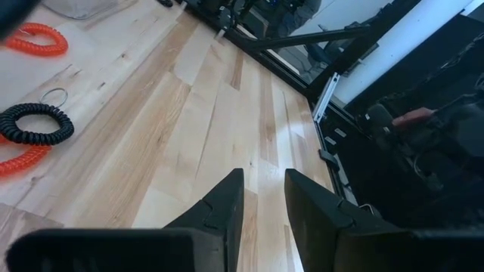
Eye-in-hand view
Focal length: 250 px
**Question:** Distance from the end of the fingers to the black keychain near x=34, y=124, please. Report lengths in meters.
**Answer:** 0.214 m

